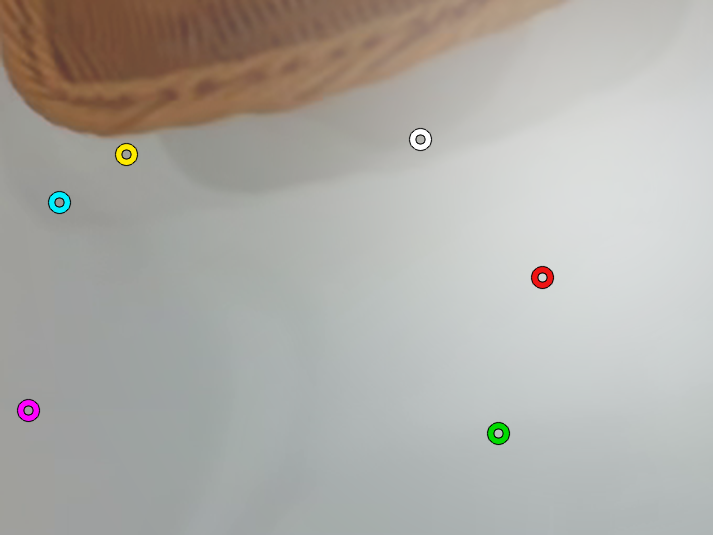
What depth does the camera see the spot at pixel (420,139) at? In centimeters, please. 44.9 centimeters
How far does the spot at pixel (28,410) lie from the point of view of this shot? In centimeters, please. 48.5 centimeters
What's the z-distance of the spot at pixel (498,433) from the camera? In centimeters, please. 42.7 centimeters
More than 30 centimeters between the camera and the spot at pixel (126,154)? Yes
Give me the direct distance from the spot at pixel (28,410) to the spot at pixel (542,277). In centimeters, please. 19.9 centimeters
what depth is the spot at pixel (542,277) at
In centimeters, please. 42.9 centimeters
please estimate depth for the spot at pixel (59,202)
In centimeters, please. 49.0 centimeters
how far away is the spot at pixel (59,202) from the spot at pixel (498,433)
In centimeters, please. 18.8 centimeters
